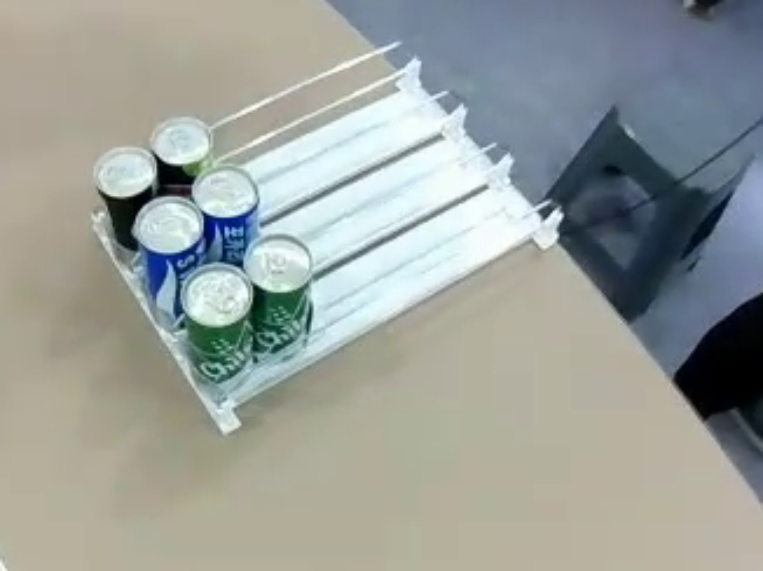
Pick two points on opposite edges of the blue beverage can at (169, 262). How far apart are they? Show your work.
Real span ≈ 4.7 cm
Endpoints: (141, 262), (202, 262)
Span in the image = 202 - 141 = 61 px
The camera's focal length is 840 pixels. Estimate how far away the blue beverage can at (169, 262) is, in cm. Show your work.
Distance = focal length × real span / span in the image = 840 × 4.7 / 61 = 64.7 cm
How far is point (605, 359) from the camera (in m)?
0.742
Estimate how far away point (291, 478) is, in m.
0.698
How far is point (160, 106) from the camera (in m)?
0.848
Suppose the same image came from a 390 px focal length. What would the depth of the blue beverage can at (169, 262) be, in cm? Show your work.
Distance = focal length × real span / span in the image = 390 × 4.7 / 61 = 30.0 cm
